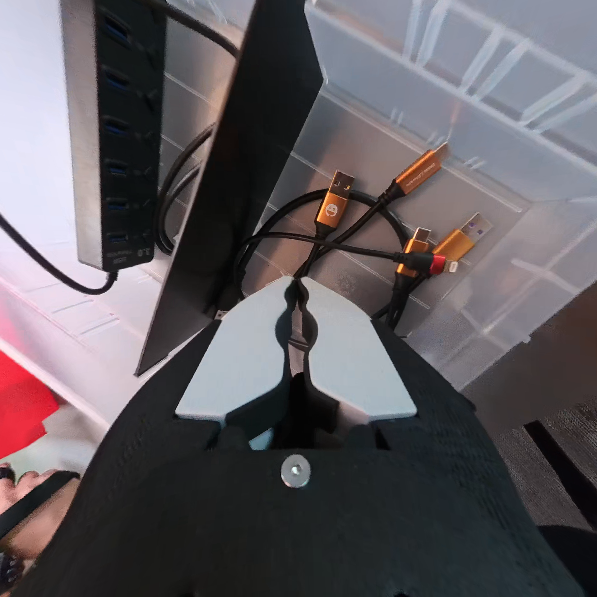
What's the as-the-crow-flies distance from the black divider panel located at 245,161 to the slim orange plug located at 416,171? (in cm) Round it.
9cm.

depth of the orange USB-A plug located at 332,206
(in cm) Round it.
15cm.

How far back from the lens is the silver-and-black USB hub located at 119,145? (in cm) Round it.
15cm.

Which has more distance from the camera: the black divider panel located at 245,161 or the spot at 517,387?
The spot at 517,387.

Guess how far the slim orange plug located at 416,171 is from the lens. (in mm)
131mm.

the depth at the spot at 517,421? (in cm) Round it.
17cm.

